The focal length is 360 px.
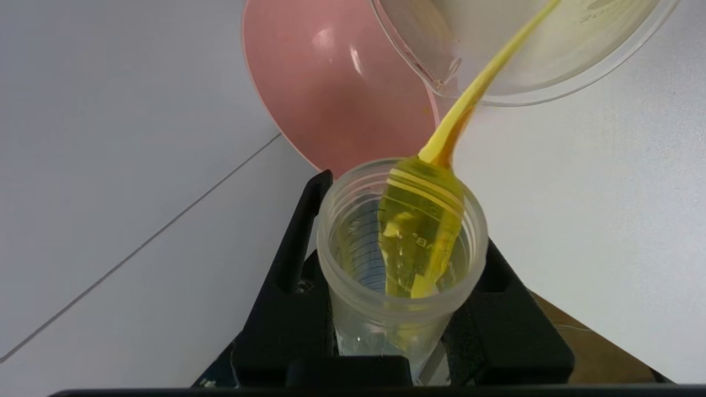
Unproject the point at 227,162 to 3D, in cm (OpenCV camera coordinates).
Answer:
(-13.2, -3.6, 38.5)

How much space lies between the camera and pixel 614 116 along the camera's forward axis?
0.193 m

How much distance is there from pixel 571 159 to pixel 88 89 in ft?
1.036

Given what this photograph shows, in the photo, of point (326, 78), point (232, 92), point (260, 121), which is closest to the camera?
point (326, 78)

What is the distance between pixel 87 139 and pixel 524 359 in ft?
0.954

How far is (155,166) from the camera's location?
0.309m

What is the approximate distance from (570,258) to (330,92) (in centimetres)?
23.2

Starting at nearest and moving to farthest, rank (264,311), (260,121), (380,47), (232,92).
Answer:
(264,311), (380,47), (232,92), (260,121)

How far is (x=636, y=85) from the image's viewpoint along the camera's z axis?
0.177 meters

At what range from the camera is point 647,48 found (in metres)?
0.166

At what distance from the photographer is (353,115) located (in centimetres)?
28.5

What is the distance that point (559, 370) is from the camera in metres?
0.062

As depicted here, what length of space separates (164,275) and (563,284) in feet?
1.310

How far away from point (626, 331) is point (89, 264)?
1.507ft

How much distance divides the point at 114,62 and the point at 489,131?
0.260 metres

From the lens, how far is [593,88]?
0.626 feet

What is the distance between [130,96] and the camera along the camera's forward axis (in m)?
0.256

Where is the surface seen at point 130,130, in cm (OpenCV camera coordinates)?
(-16.7, -5.0, 27.1)

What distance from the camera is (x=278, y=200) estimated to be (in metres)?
0.517

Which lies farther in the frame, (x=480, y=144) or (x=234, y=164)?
(x=234, y=164)

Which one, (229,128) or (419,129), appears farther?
(229,128)

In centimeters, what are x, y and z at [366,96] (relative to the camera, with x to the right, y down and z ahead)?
(1.3, -7.8, 27.8)

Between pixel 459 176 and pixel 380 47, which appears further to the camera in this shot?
pixel 459 176
